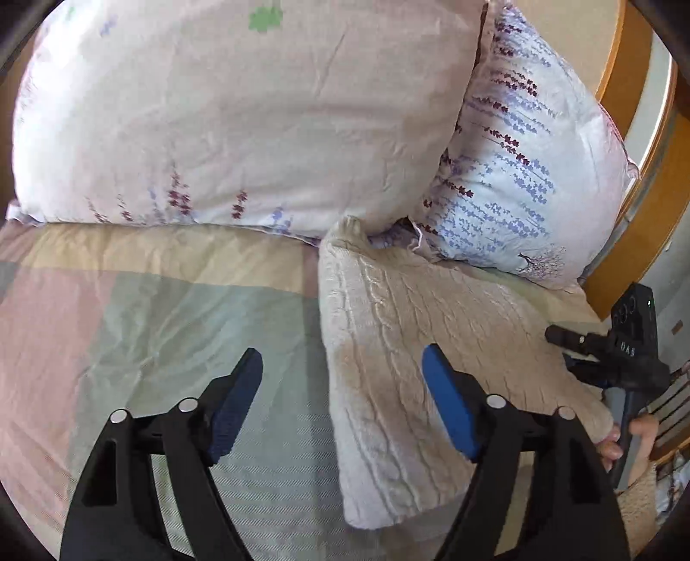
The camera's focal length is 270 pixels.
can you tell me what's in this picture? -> a cream cable-knit garment lies on a bed with a pastel bedspread and two floral pillows, with black gripper fingers in front and a hand holding another black gripper device at the right.
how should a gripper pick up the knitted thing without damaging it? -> pinch a thick fold gently, don't snag the knit
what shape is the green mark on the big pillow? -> it's shaped like a small clover or flower with rounded lobes.
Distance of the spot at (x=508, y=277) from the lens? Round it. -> The spot at (x=508, y=277) sits about 40 cm away.
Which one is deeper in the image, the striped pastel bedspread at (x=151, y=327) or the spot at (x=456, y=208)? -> The spot at (x=456, y=208) lies farther out.
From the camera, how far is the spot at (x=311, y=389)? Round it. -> The camera is 18 cm from the spot at (x=311, y=389).
